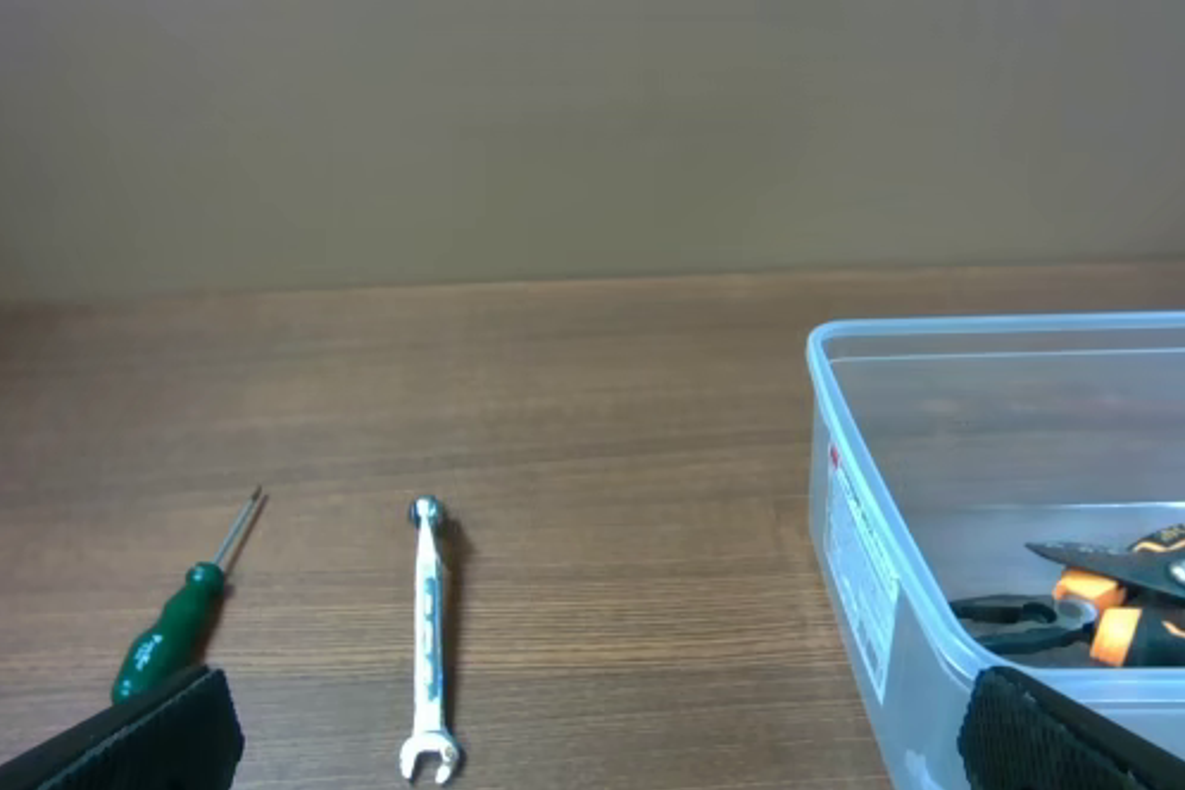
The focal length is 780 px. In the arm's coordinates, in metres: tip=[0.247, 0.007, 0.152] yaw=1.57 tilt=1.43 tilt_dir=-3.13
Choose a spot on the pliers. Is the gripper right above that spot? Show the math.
Pliers: pixel (1183, 598)
Where the gripper would land: below the image
Offset right in the image ≈ 0.215 m
Offset up in the image ≈ 0.146 m
Image right, in the arm's axes = (cos(yaw), sin(yaw)) = (cos(1.57), sin(1.57)) = (0.001, 1.000)
Image up, in the arm's axes = (-sin(yaw), cos(yaw)) = (-1.000, 0.001)
Move = offset right × image right + offset up × image up = 0.215 × (0.001, 1.000) + 0.146 × (-1.000, 0.001) = (-0.146, 0.215) m
Target = tip + move = (0.247, 0.007) + (-0.146, 0.215) = (0.101, 0.222) m
Distance to move = √((-0.146)² + 0.215²) = 0.260 m
Lined up (within 0.02 m)? 0.260 ≥ 0.02, so no
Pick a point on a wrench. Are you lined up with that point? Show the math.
Wrench: pixel (431, 738)
Where the gripper would land: below the image
Offset right in the image ≈ -0.065 m
Offset up in the image ≈ 0.103 m
Image right, in the arm's axes = (cos(yaw), sin(yaw)) = (cos(1.57), sin(1.57)) = (0.001, 1.000)
Image up, in the arm's axes = (-sin(yaw), cos(yaw)) = (-1.000, 0.001)
Move = offset right × image right + offset up × image up = -0.065 × (0.001, 1.000) + 0.103 × (-1.000, 0.001) = (-0.103, -0.065) m
Target = tip + move = (0.247, 0.007) + (-0.103, -0.065) = (0.144, -0.058) m
Distance to move = √((-0.103)² + (-0.065)²) = 0.122 m
Lined up (within 0.02 m)? 0.122 ≥ 0.02, so no
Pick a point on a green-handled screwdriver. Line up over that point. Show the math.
Green-handled screwdriver: pixel (162, 650)
Where the gripper would land: below the image
Offset right in the image ≈ -0.176 m
Offset up in the image ≈ 0.137 m
Image right, in the arm's axes = (cos(yaw), sin(yaw)) = (cos(1.57), sin(1.57)) = (0.001, 1.000)
Image up, in the arm's axes = (-sin(yaw), cos(yaw)) = (-1.000, 0.001)
Move = offset right × image right + offset up × image up = -0.176 × (0.001, 1.000) + 0.137 × (-1.000, 0.001) = (-0.137, -0.176) m
Target = tip + move = (0.247, 0.007) + (-0.137, -0.176) = (0.110, -0.169) m
Distance to move = √((-0.137)² + (-0.176)²) = 0.223 m
Already lined up (within 0.02 m)? 0.223 ≥ 0.02, so no
